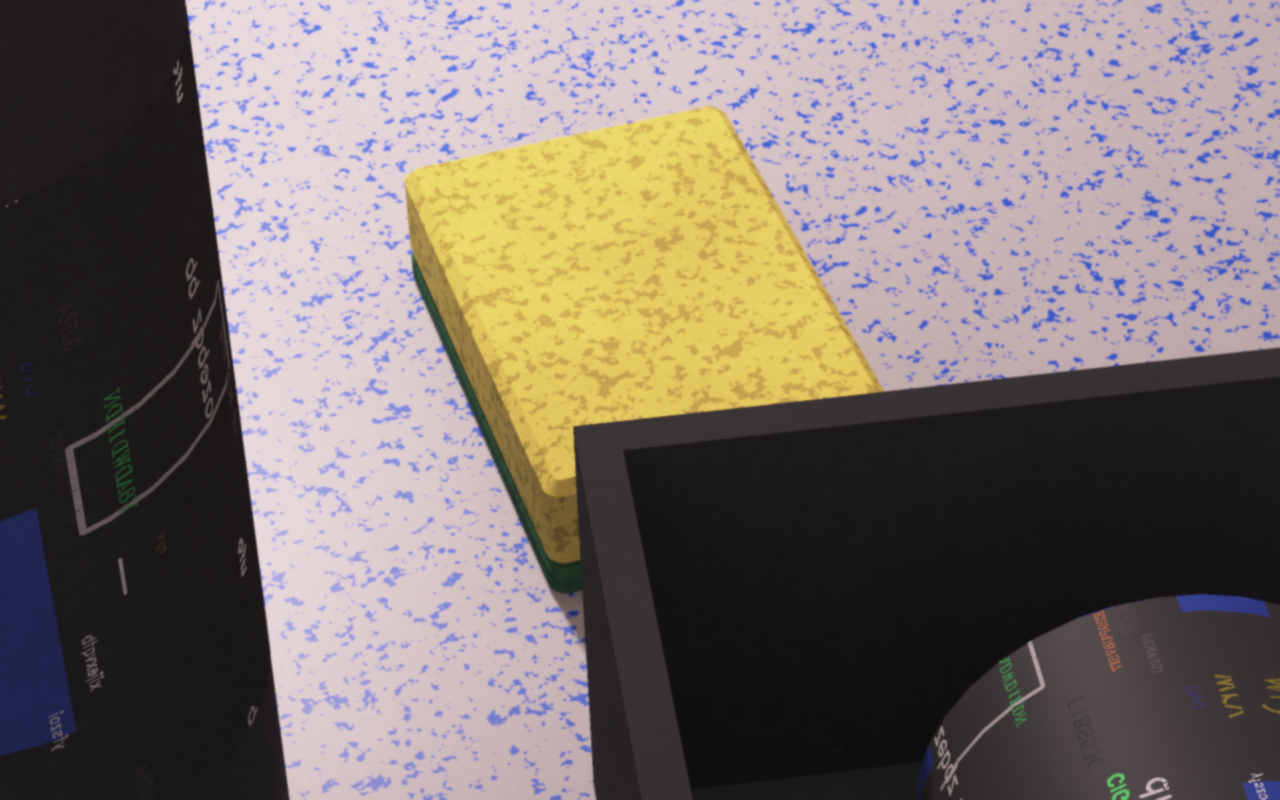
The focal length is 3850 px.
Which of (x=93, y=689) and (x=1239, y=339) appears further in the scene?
(x=1239, y=339)

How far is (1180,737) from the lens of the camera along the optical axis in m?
0.514

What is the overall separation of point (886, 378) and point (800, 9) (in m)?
0.116

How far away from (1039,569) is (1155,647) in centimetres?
5.9

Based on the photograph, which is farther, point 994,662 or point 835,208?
point 835,208

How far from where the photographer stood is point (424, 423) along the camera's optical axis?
0.679 metres

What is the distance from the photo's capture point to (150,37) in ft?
1.592

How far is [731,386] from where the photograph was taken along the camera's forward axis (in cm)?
64.6

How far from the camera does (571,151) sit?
697mm

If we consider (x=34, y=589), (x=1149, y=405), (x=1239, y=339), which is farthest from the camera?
(x=1239, y=339)

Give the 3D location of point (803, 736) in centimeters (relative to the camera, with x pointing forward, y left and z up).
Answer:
(60.0, -2.5, -5.2)

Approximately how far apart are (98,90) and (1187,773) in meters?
0.168

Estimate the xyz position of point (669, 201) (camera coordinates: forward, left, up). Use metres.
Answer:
(0.685, -0.005, 0.035)

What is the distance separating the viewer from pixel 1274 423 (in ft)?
1.874

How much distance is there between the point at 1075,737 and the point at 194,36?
316 millimetres

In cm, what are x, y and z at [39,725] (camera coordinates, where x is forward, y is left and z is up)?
(52.7, 8.2, -4.5)

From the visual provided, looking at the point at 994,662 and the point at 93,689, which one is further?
the point at 994,662

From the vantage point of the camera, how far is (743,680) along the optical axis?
591 millimetres

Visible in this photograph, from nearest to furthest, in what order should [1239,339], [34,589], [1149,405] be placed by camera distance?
[34,589] < [1149,405] < [1239,339]

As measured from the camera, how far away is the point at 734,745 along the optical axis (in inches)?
23.61

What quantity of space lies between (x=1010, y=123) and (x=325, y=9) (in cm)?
14.2

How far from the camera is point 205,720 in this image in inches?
21.70

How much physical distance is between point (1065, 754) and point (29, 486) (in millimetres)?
143
